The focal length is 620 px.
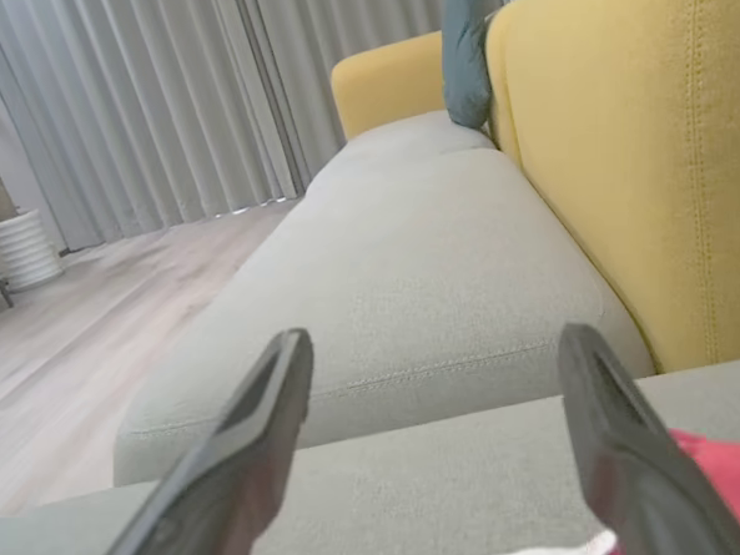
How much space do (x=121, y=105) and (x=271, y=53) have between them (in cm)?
95.6

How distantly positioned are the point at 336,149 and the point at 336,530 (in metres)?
3.563

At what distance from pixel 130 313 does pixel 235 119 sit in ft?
5.797

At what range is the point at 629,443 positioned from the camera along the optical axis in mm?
78

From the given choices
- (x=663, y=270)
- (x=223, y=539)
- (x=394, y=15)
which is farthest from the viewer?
(x=394, y=15)

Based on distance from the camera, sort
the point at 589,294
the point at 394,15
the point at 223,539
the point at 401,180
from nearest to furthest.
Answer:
the point at 223,539
the point at 589,294
the point at 401,180
the point at 394,15

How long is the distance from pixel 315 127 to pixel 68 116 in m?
1.478

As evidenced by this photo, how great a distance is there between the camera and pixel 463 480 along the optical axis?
0.342m

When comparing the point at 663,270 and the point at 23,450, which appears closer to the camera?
the point at 663,270

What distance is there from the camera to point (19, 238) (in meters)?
3.280

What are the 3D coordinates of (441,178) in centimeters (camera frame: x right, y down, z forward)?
(14.6, -20.1, 125.2)

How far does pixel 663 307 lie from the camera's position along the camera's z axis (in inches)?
21.55

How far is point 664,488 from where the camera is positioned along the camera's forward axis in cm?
7.1

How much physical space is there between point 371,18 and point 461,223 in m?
2.975

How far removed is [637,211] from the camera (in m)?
0.556

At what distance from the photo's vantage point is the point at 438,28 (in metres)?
3.511

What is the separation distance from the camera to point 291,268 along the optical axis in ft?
3.005

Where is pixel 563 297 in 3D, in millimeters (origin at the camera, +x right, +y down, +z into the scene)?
(201, 21, 624)

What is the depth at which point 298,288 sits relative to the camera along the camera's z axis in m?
0.805

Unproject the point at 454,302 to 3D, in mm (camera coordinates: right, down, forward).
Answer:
(91, 27, 649)

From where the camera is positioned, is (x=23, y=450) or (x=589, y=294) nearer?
(x=589, y=294)

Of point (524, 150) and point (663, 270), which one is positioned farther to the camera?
point (524, 150)

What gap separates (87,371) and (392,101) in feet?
5.533
